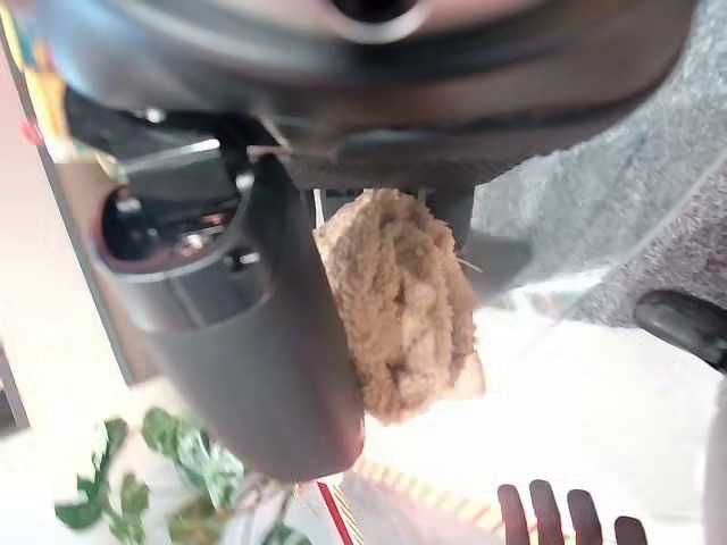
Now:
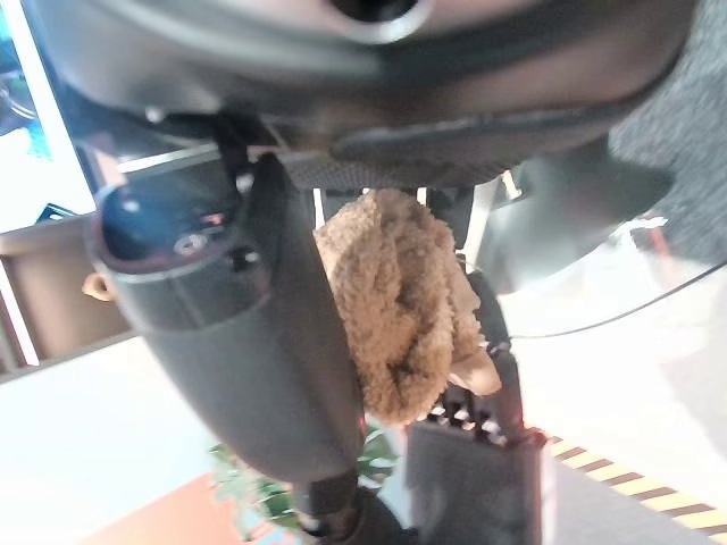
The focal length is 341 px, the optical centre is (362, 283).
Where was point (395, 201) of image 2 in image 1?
moved
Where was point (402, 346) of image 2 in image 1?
moved
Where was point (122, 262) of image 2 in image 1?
on the gripper
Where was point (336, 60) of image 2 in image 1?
moved
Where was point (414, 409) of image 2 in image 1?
moved
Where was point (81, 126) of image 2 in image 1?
on the gripper
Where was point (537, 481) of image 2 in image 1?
out of view
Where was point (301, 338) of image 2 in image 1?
on the gripper
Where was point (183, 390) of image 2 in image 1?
on the gripper
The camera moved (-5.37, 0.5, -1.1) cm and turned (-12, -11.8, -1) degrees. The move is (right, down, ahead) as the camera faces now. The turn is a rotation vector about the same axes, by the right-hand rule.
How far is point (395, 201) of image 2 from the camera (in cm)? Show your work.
Match in image 1: it moved, so can't triangulate
Depth by eye ≈ 10.9 cm
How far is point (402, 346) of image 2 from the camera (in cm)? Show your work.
Match in image 1: it moved, so can't triangulate
Depth by eye ≈ 10.0 cm
